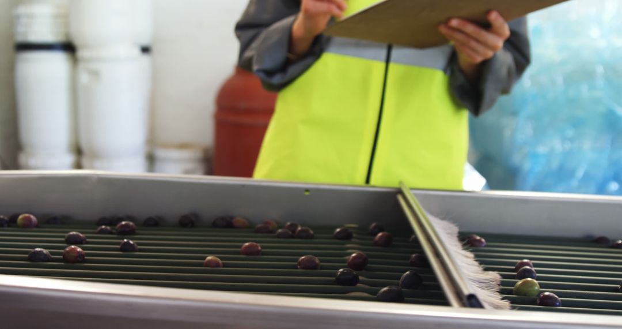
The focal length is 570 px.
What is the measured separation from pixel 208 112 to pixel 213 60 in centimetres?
29

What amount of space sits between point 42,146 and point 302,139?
1.84 meters

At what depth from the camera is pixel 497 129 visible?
2.53 metres

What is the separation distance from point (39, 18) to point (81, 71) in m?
0.29

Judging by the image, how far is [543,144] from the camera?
238 cm

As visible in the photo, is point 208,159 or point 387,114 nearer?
point 387,114

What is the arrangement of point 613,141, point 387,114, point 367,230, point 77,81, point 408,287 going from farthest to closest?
point 77,81 → point 613,141 → point 387,114 → point 367,230 → point 408,287

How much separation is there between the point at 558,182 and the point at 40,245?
2.08 m

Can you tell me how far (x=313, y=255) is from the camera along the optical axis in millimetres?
920

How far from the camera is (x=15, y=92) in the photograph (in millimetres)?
2955

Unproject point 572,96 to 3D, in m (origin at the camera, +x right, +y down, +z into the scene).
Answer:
(1.07, -0.28, 2.34)

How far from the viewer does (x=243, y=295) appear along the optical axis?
54cm

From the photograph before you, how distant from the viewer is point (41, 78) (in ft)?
8.73

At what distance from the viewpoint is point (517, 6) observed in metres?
1.01

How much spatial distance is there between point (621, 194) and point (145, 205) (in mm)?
1959

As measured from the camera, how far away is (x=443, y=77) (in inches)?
55.3

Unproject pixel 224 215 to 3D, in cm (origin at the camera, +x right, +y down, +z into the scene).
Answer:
(-17, 10, 112)

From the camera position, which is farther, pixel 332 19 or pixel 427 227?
pixel 332 19

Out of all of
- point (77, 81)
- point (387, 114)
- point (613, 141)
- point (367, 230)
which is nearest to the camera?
point (367, 230)

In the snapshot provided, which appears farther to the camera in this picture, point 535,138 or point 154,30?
point 154,30

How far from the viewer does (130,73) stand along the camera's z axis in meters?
2.76

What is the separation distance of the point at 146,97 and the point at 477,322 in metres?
2.65

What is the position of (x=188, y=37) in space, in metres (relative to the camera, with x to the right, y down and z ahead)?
(-0.68, -0.71, 3.18)
